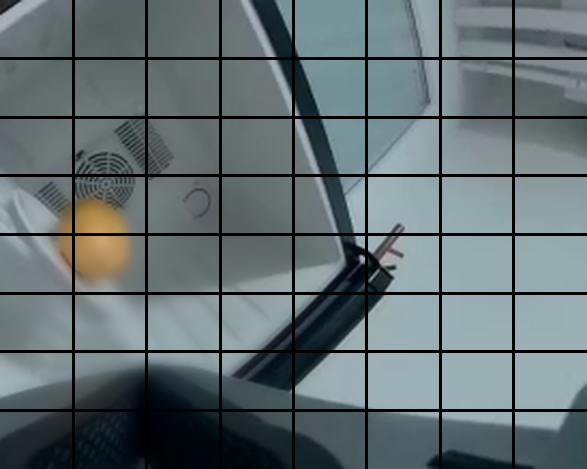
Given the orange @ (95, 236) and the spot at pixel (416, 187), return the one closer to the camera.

orange @ (95, 236)

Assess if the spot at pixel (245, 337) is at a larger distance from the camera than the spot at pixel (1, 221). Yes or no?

yes

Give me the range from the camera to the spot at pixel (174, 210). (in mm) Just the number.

439

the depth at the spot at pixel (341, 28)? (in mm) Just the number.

952

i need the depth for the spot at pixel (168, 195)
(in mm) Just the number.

422

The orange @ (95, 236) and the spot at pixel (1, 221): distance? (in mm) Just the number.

81

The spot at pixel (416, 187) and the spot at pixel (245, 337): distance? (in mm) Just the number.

1278

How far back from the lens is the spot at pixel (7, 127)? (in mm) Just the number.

239

